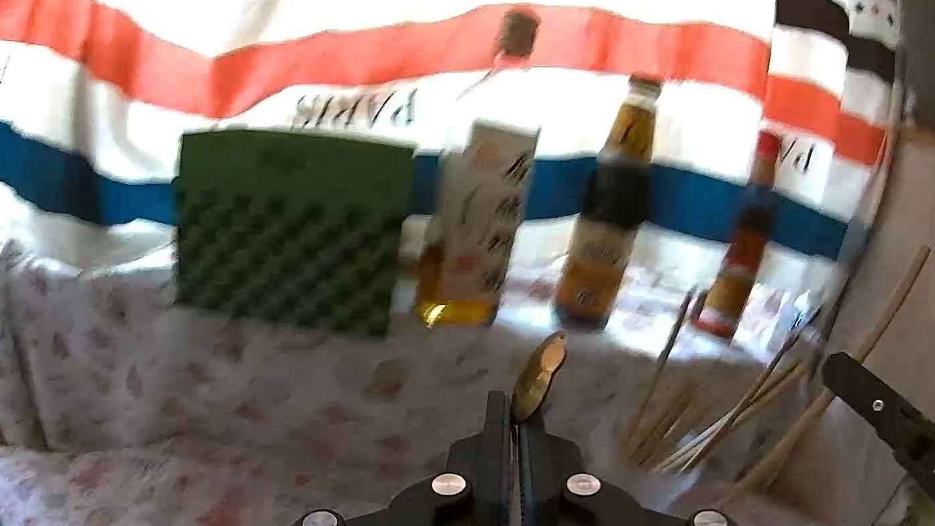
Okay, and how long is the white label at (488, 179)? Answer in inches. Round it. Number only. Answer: 5
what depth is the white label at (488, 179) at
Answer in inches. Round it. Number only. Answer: 12
